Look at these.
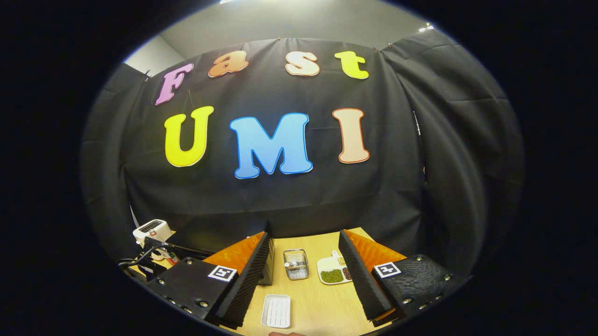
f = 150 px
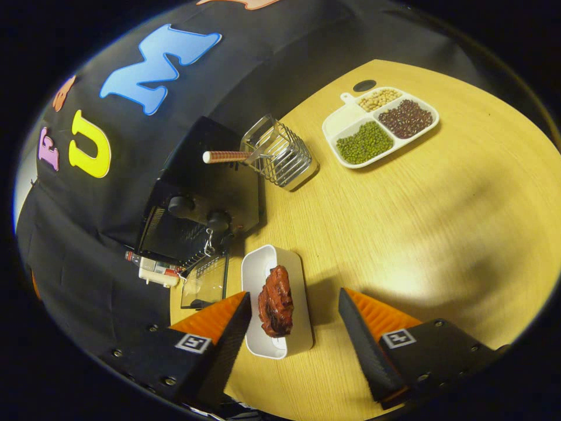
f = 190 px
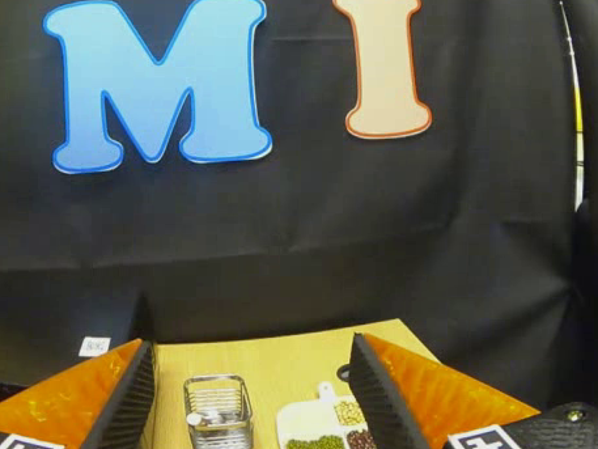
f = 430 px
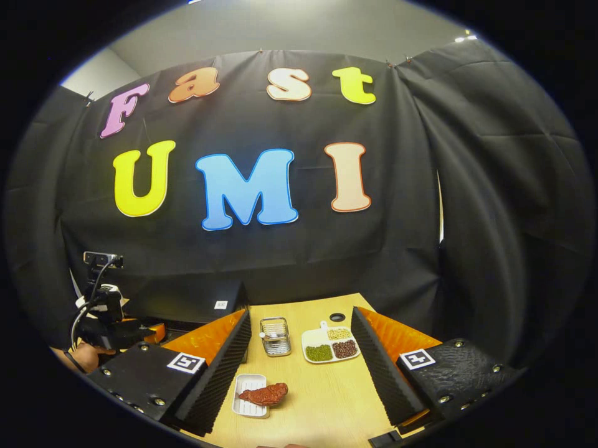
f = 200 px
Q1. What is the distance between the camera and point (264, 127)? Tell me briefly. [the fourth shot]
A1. Its depth is about 24.8 inches.

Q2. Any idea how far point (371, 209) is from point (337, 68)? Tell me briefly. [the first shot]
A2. About 34.3 inches.

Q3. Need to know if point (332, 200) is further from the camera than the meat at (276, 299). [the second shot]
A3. yep

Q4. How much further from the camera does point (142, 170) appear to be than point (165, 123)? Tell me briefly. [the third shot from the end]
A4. Roughly 4.3 inches farther from the camera.

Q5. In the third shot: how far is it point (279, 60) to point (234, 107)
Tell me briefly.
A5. ~4.4 inches

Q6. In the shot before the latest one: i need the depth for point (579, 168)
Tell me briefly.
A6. 26.8 inches.

